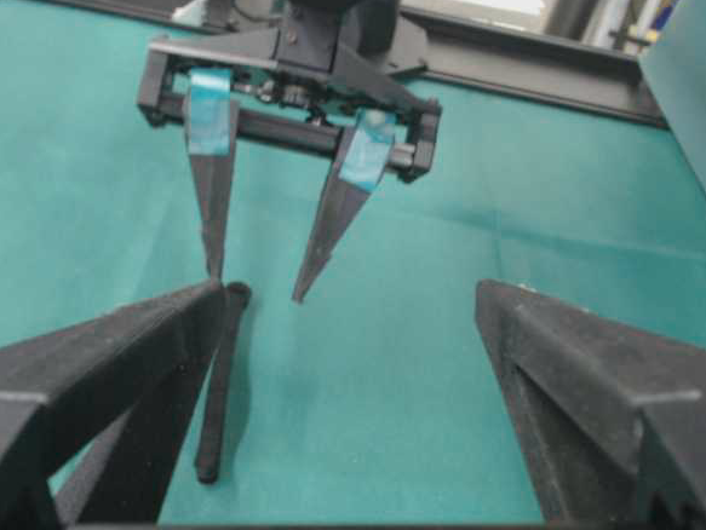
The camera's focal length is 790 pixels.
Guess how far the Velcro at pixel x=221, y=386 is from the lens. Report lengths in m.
0.410 m.
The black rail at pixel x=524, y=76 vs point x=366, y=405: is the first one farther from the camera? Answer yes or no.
Yes.
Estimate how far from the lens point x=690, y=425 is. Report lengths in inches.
3.1 in.
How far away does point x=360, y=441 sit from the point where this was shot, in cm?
41.5 cm.
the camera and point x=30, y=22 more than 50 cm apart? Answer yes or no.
Yes.
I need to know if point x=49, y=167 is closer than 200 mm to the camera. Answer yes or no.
No.
